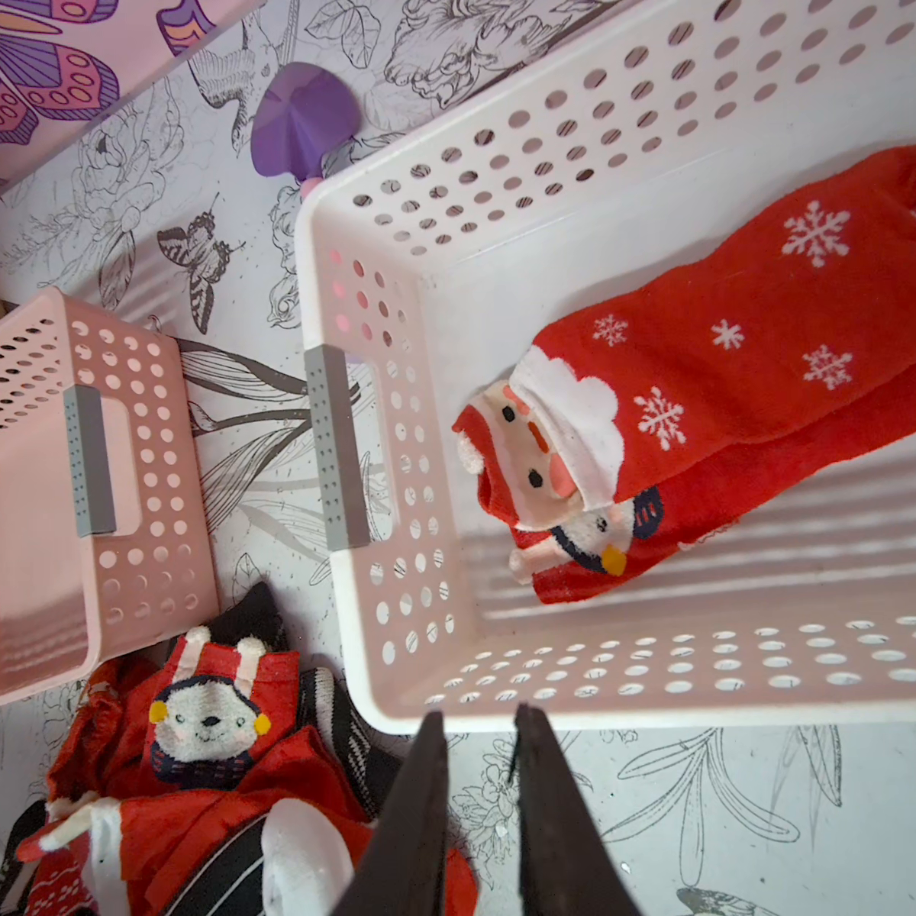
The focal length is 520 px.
Work out how much the end effector should move sideways and vertically to point at the Santa sock at pixel x=914, y=246.

Right: 14.5 centimeters and up: 6.7 centimeters

How far does the Santa sock at pixel x=914, y=246 lie from the point of view of this shot?

17.3 centimeters

